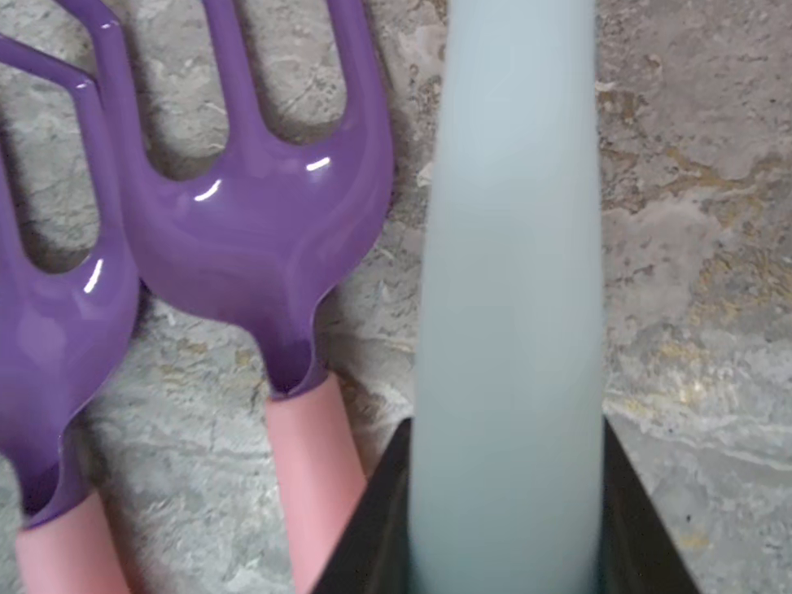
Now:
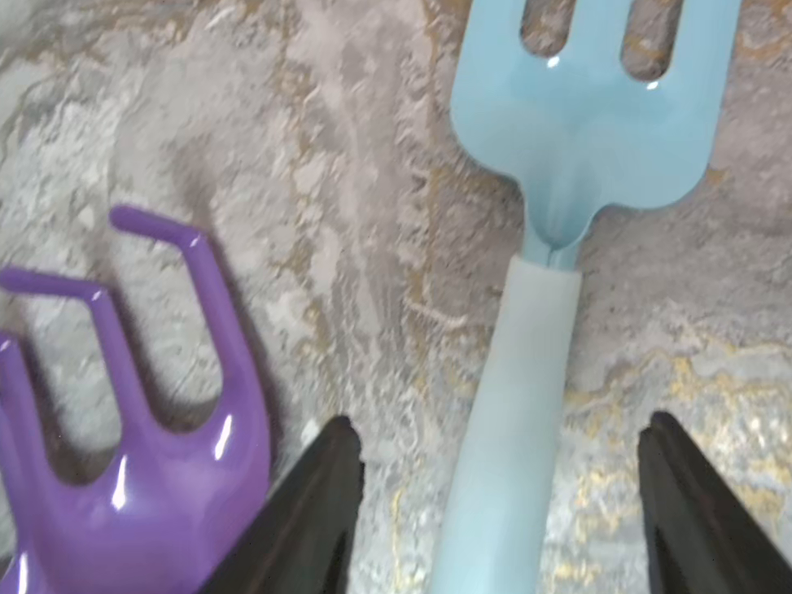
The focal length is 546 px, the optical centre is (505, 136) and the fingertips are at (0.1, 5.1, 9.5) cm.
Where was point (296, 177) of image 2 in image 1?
out of view
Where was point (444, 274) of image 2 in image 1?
[599, 34]
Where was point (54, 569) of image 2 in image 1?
[141, 250]
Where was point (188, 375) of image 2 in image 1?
[303, 95]
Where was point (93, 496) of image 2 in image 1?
[186, 188]
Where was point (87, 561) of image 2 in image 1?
[178, 251]
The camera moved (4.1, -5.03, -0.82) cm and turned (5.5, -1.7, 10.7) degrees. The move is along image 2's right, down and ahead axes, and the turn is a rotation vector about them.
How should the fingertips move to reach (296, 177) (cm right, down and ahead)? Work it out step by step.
In image 1: out of view, so can't triangulate
Depth by eye: about 15.5 cm
Right of the camera = (x - centre x) * depth / focal length = (296 - 505) * 15.5 / 546 = -5.9 cm
Down from the camera = (y - centre y) * depth / focal length = (177 - 136) * 15.5 / 546 = 1.2 cm
From the fingertips = (right, down, depth) - fingertips = (-5.9, 1.2, 15.5) - (0.1, 5.1, 9.5) = (-6.0, -3.9, 6.0) cm
Between the fingers? no
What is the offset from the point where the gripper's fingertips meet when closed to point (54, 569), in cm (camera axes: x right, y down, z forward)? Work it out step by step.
In image 1: (141, 250)
Lens distortion: small, but non-square pixels can throw off triangulation
Depth by eye: about 14.7 cm
Right of the camera: about -12.1 cm
Down from the camera: about 10.9 cm
From the fingertips = (right, down, depth) - fingertips = (-12.1, 10.9, 14.7) - (0.1, 5.1, 9.5) = (-12.2, 5.8, 5.2) cm
Between the fingers? no
